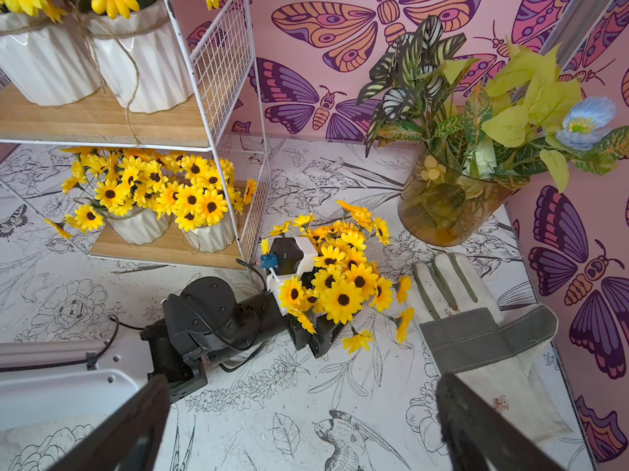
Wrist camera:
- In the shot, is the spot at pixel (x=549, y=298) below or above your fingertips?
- above
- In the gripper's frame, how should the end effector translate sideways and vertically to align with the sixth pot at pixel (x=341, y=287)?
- 3.8 centimeters to the right and 8.2 centimeters down
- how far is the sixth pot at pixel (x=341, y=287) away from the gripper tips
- 19.0 centimeters
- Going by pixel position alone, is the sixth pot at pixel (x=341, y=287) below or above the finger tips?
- above
